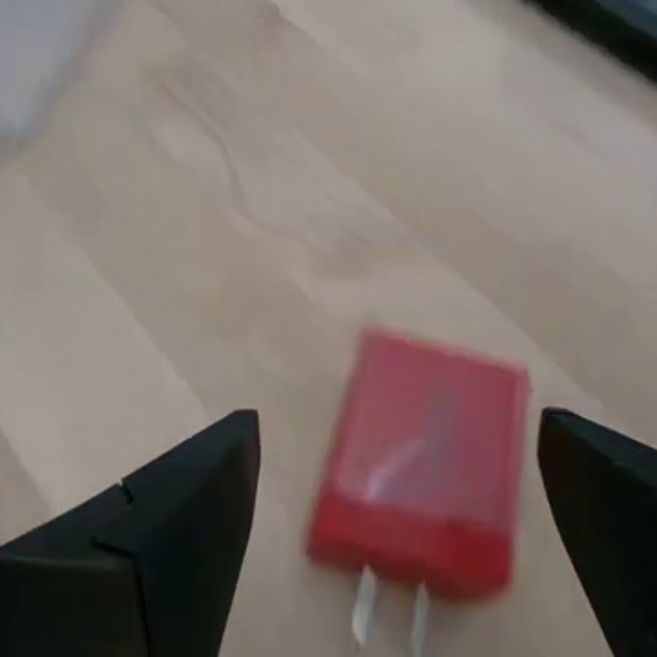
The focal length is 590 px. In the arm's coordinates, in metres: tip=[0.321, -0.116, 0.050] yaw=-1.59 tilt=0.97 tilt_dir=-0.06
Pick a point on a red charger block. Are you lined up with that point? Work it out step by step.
Red charger block: at (420, 484)
Where the gripper would land, going straight down: (380, 486)
Error right in the image ≈ 0.010 m
Error up in the image ≈ 0.001 m
Image right, in the arm's axes = (cos(yaw), sin(yaw)) = (cos(-1.59), sin(-1.59)) = (-0.019, -1.000)
Image up, in the arm's axes = (-sin(yaw), cos(yaw)) = (1.000, -0.019)
Move = error right · image right + error up · image up = 0.010 · (-0.019, -1.000) + 0.001 · (1.000, -0.019) = (0.001, -0.010) m
Target = tip + move = (0.321, -0.116) + (0.001, -0.010) = (0.322, -0.126) m
Length of the move = √(0.001² + (-0.010)²) = 0.010 m
Lined up (within 0.02 m)? 0.010 < 0.02, so yes
